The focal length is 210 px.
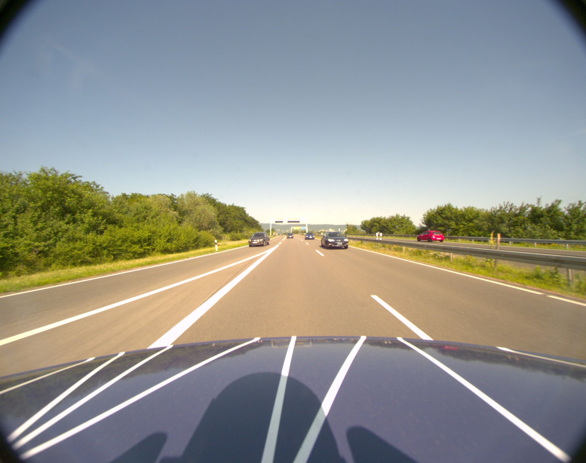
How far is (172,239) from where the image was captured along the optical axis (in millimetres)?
21308

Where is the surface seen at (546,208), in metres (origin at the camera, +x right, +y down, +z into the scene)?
(26.88, -2.69, 21.93)

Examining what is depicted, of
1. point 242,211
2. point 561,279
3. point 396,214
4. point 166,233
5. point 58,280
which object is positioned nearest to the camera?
point 561,279

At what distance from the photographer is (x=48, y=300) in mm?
5945

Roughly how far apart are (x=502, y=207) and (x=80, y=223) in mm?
42105

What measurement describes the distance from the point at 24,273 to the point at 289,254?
45.7ft

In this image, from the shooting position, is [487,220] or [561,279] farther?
[487,220]

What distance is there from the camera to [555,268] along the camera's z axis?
17.5 feet

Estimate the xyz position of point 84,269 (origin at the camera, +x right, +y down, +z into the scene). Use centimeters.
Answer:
(-1248, 212, 1224)

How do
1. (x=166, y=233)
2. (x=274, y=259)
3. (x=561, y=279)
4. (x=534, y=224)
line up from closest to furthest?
1. (x=561, y=279)
2. (x=274, y=259)
3. (x=166, y=233)
4. (x=534, y=224)

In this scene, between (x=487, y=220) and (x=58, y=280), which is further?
(x=487, y=220)

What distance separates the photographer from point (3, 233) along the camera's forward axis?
1045 cm

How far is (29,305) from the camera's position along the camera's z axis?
18.5 ft

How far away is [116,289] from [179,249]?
16.1m

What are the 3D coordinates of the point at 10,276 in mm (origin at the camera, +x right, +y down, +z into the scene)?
(-13559, 2024, 9845)

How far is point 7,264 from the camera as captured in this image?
9.99 meters

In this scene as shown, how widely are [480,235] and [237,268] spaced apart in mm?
32032

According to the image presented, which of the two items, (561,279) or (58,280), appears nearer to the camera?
(561,279)

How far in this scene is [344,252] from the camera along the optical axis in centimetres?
1575

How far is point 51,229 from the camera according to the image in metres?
12.4

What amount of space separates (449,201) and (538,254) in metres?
21.6

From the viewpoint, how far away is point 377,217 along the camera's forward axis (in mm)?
58616

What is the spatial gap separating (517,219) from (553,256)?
1412 centimetres
